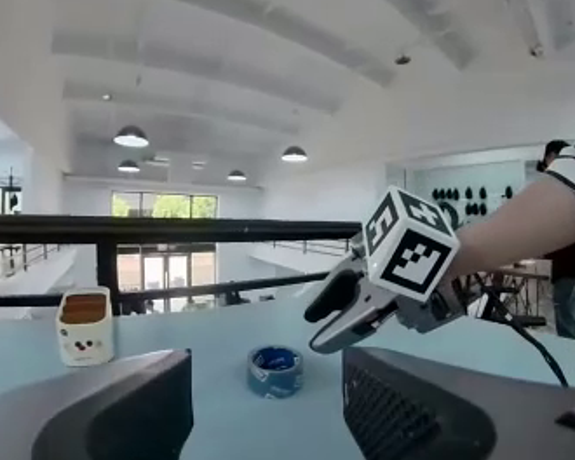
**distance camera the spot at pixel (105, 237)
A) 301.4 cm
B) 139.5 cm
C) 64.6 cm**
C

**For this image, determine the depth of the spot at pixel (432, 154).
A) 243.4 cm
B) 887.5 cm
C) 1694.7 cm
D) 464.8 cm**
D

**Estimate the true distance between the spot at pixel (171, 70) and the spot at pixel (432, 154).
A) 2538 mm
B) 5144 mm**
B

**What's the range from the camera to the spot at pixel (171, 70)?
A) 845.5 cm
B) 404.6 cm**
B

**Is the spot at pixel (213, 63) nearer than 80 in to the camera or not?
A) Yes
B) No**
B

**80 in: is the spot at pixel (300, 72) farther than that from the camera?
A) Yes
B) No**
A

